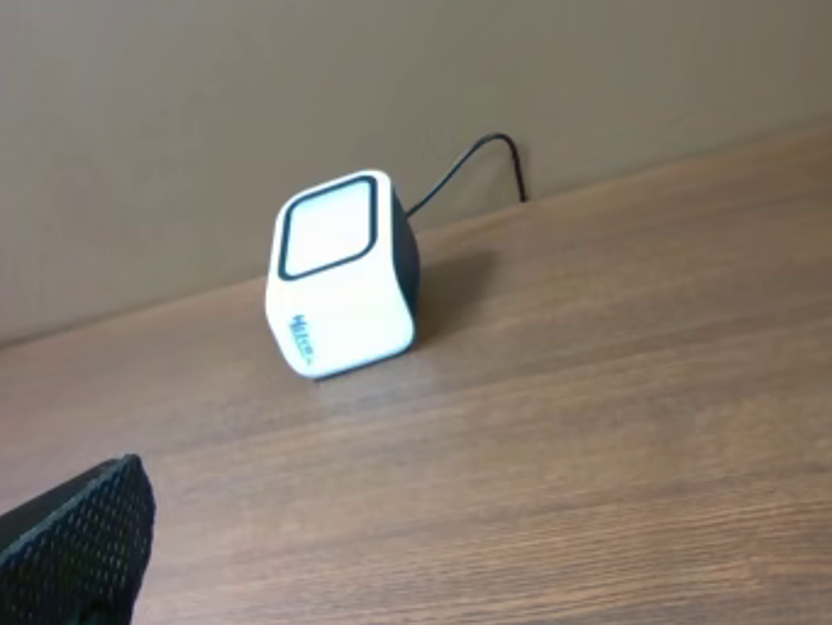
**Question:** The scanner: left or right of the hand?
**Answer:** left

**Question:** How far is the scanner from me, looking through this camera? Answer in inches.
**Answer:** 19.4 inches

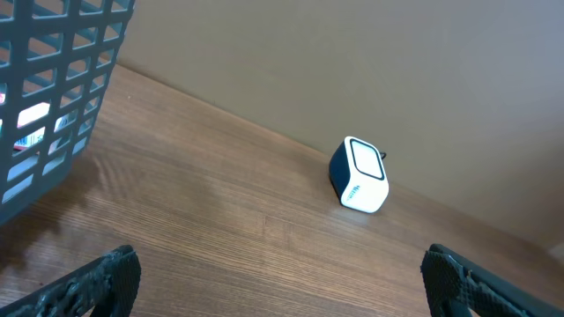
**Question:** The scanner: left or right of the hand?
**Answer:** right

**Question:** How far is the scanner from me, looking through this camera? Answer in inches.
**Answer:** 19.5 inches

